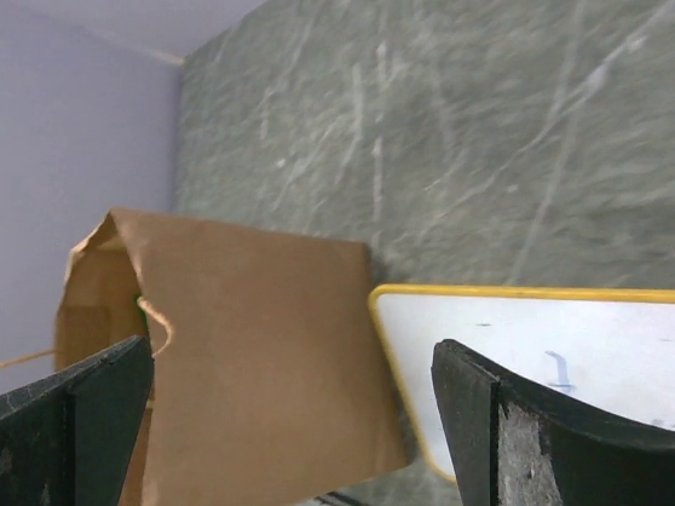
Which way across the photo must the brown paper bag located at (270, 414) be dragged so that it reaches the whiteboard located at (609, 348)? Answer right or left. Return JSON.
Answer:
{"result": "right"}
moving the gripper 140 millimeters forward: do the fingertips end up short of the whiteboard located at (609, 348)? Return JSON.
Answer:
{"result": false}
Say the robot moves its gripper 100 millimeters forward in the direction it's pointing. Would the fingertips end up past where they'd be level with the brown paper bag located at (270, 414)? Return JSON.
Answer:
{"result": true}
